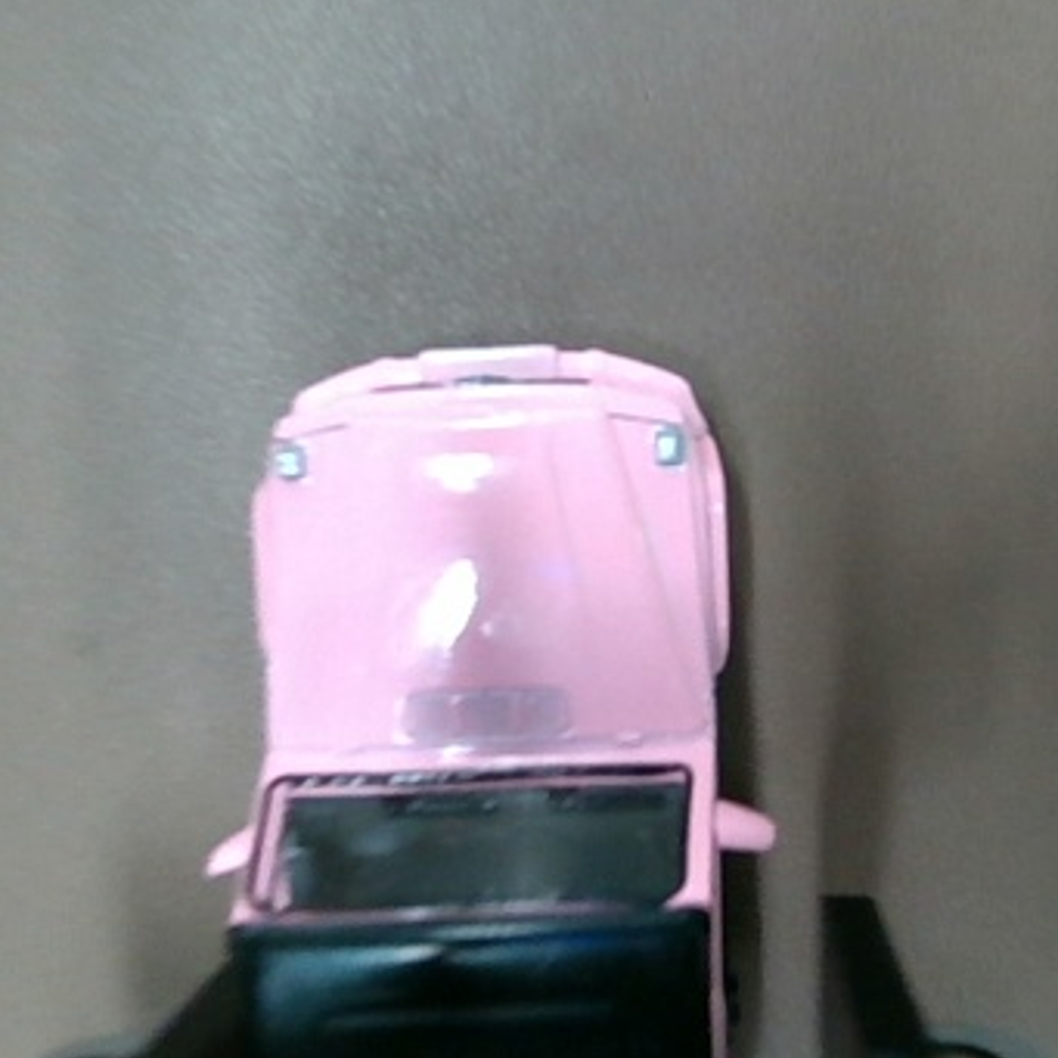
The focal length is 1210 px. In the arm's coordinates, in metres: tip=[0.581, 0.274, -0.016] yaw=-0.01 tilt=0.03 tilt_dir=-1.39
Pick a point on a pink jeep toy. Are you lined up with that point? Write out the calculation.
Pink jeep toy: at (473, 935)
Where the gripper would land: (576, 945)
Error right in the picture ≈ -0.006 m
Error up in the picture ≈ 0.027 m
Picture right, in the arm's axes = (cos(yaw), sin(yaw)) = (cos(-0.01), sin(-0.01)) = (1.000, -0.010)
Picture up, in the arm's axes = (-sin(yaw), cos(yaw)) = (0.010, 1.000)
Move = error right * picture right + error up * picture up = -0.006 * (1.000, -0.010) + 0.027 * (0.010, 1.000) = (-0.006, 0.027) m
Goal = tip + move = (0.581, 0.274) + (-0.006, 0.027) = (0.575, 0.301) m
Distance to move = sqrt((-0.006)^2 + 0.027^2) = 0.028 m
Lined up (within 0.02 m)? 0.028 >= 0.02, so no
